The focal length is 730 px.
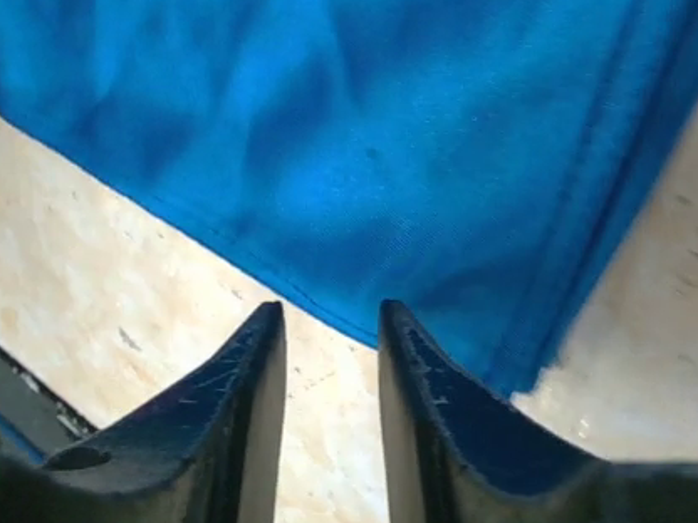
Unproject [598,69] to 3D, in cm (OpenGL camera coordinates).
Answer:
(4.1, 3.2, -11.9)

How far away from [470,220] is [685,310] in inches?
1.72

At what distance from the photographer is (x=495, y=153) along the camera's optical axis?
0.14 metres

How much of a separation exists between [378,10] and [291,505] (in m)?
0.18

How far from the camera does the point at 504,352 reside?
16.0 cm

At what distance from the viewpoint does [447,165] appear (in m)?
0.15

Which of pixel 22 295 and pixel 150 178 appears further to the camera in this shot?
pixel 22 295

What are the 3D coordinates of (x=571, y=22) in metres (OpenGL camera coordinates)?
(0.037, 0.040, -0.118)

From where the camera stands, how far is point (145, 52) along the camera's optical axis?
0.19 meters

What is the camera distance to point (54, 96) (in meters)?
0.22

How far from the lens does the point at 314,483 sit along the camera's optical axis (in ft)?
0.80

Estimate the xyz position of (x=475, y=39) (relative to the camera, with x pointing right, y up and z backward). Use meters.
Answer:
(0.023, 0.040, -0.129)

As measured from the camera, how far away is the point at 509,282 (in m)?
0.15

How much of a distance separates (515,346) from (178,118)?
0.11 meters

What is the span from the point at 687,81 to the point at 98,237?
0.20 m

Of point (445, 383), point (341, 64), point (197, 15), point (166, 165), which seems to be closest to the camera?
point (445, 383)

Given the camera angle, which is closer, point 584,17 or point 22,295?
point 584,17

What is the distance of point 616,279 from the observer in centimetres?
13.8

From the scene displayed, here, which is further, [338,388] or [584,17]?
[338,388]

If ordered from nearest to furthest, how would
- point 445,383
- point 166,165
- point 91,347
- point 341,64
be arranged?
point 445,383
point 341,64
point 166,165
point 91,347

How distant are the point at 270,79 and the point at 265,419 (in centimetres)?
8.9

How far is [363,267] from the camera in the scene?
0.575 ft

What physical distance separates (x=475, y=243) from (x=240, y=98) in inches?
2.69
